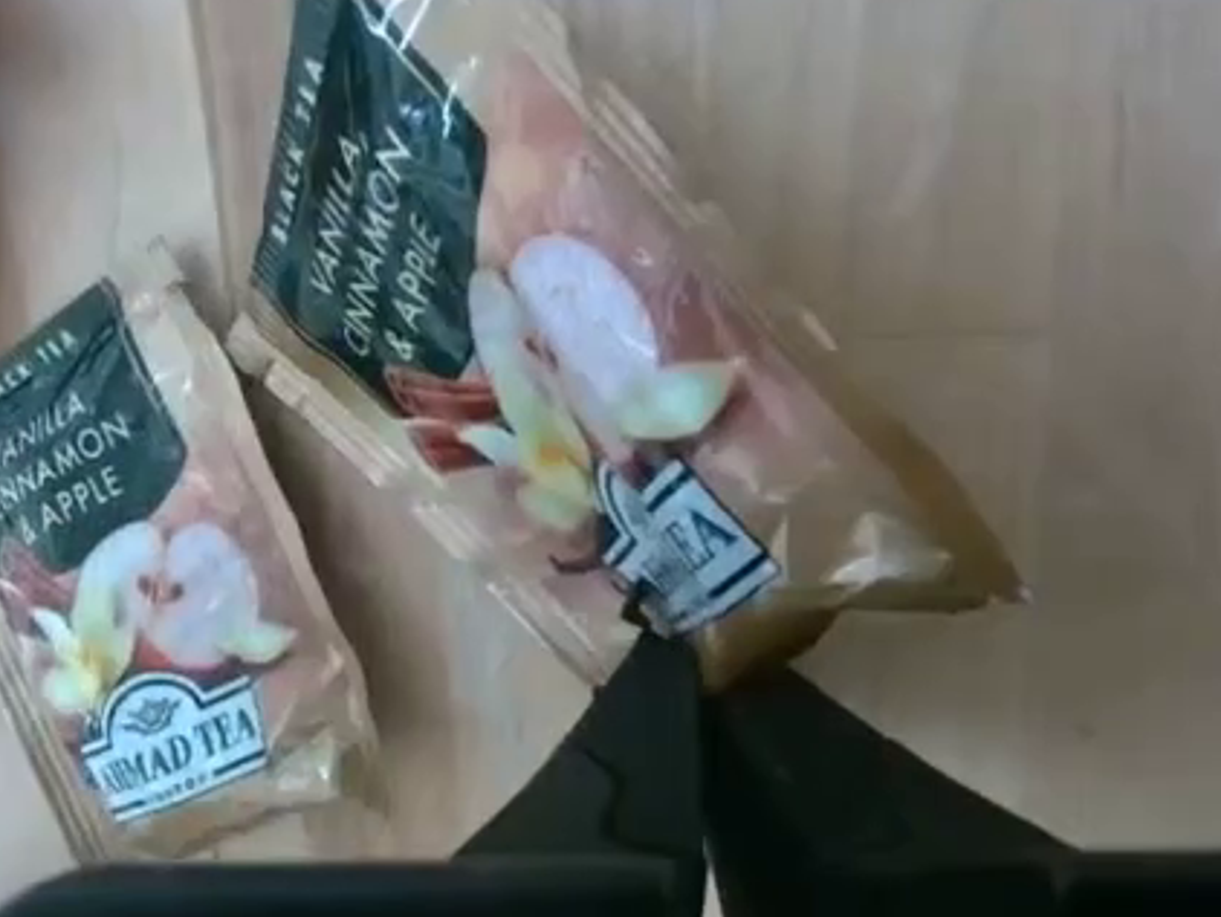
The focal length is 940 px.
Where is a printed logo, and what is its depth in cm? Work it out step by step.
Pixel: (177, 741)
Opposite edges: (152, 674), (193, 798)
Size in the image = √((193 − 152)² + (798 − 674)²) = 131 px
Actual size ≈ 1.8 cm
Distance from the camera = focal length × actual size / size in the image = 940 × 1.8 / 131 = 12.9 cm
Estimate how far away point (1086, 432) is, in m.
0.09
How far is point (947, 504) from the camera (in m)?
0.08
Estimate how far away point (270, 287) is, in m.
0.11
